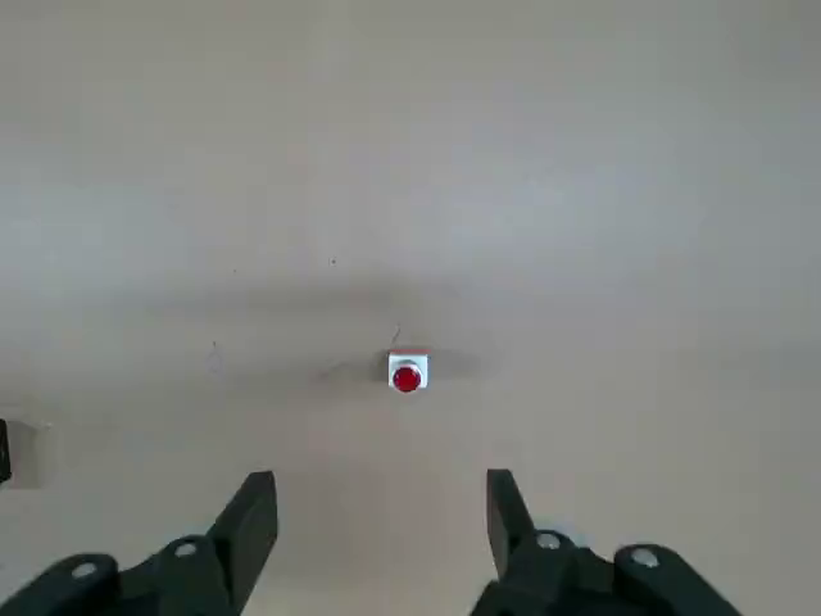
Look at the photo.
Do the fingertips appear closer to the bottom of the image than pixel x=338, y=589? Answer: no
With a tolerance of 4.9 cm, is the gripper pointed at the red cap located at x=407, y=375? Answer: yes
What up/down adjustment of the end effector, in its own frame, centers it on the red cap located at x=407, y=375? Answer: down 3.8 cm
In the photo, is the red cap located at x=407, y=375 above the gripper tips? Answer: yes
